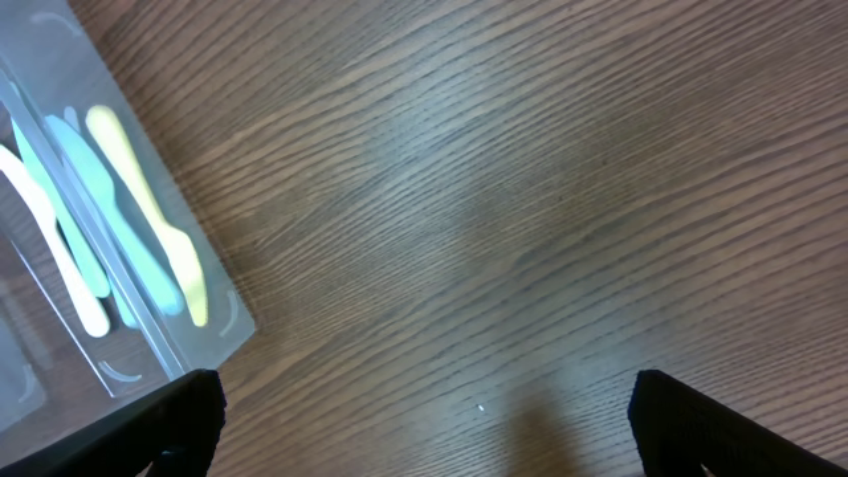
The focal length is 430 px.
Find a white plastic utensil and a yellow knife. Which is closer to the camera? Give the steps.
White plastic utensil: at (89, 310), depth ≈ 34.4 cm
Yellow knife: at (101, 119), depth ≈ 30.4 cm
Comparison: 30.4 < 34.4
Answer: yellow knife
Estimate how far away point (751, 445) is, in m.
0.061
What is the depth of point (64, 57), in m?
0.315
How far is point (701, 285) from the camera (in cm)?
27.3
